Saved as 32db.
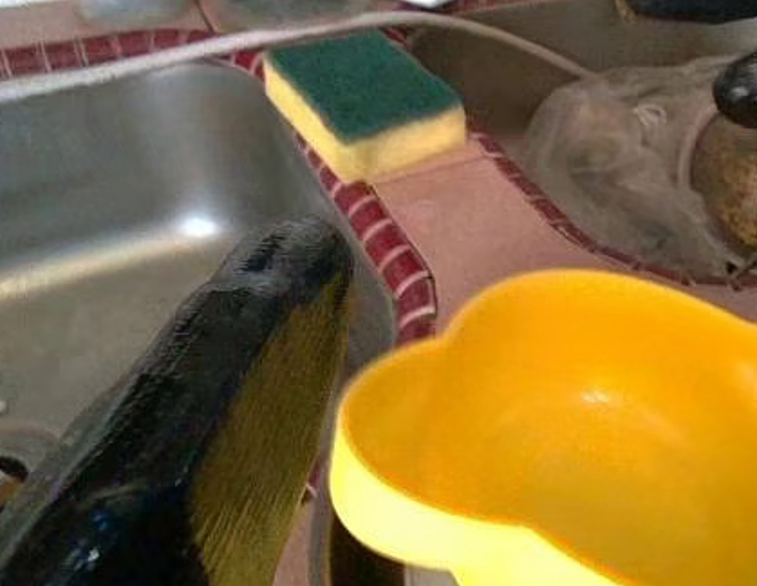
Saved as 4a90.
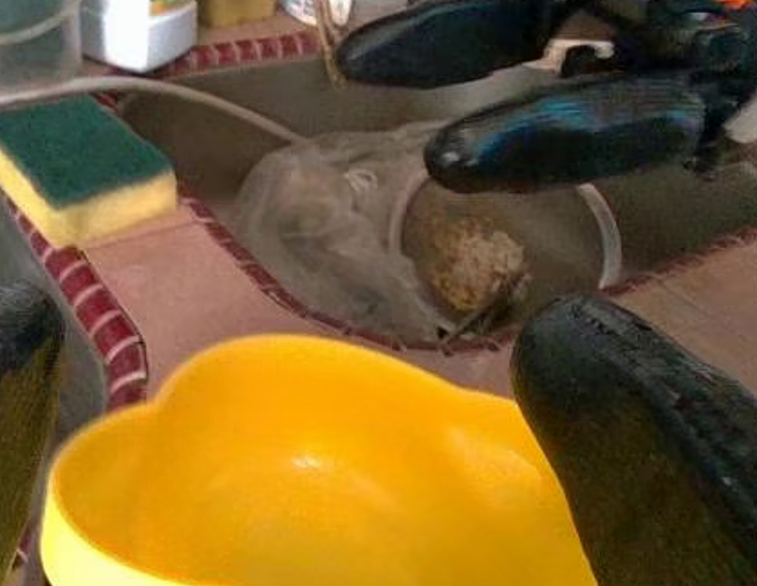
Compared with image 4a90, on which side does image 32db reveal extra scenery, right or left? Left
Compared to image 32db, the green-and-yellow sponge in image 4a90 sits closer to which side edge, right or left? Left
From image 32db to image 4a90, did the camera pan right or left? Right
